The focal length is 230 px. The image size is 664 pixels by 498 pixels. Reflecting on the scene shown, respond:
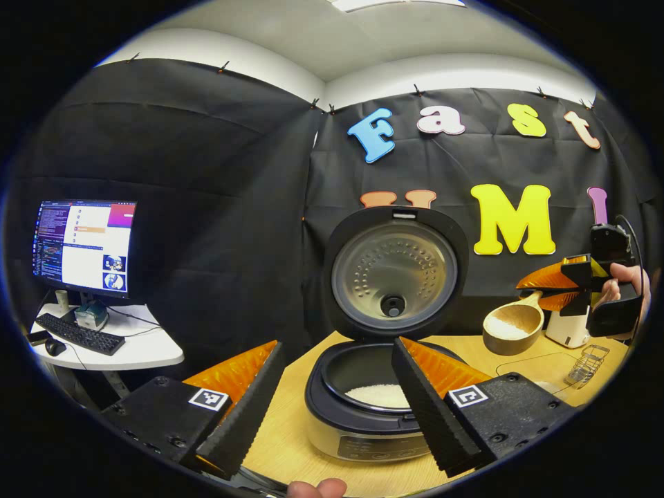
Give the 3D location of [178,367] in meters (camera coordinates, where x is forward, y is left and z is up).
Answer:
(0.589, 0.619, -0.529)

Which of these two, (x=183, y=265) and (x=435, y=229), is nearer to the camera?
(x=435, y=229)

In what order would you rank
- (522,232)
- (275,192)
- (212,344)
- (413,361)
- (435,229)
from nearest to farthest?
(413,361)
(435,229)
(522,232)
(212,344)
(275,192)

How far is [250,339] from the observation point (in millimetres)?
829

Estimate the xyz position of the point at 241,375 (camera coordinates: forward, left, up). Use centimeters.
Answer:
(9.0, 4.8, -7.5)

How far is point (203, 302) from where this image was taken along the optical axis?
710mm

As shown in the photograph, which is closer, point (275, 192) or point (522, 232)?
point (522, 232)

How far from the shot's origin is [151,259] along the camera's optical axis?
0.57 m

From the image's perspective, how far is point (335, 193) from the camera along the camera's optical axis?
3.235ft

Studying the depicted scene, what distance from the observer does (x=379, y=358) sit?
0.997ft

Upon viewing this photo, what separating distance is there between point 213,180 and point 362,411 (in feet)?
2.92

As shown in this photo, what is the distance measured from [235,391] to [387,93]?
4.892 ft

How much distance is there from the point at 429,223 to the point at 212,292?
786 mm

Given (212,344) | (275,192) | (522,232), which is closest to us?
(522,232)

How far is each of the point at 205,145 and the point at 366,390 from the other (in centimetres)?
97.6

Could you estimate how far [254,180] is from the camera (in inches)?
33.66

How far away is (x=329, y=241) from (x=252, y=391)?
9.39 inches

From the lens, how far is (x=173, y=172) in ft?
1.95

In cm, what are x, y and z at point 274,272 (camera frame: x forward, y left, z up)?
(92.3, 24.7, -11.3)

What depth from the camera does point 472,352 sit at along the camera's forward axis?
1.619 feet

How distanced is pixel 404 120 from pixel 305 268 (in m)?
0.95

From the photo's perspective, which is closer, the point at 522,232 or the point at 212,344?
the point at 522,232

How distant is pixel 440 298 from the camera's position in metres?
0.31
